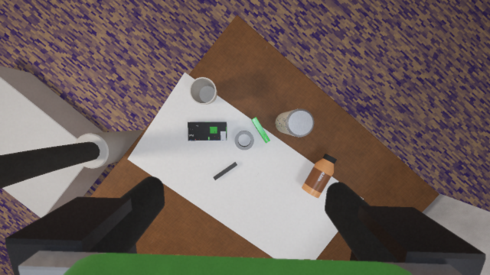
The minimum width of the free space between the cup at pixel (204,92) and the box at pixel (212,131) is 4.3 cm.
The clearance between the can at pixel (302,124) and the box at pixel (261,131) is 3.2 cm.
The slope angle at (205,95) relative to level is 1°.
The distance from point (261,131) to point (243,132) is 4.8 cm.
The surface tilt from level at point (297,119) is 0°.
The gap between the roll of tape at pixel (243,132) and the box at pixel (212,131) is 2.1 cm.
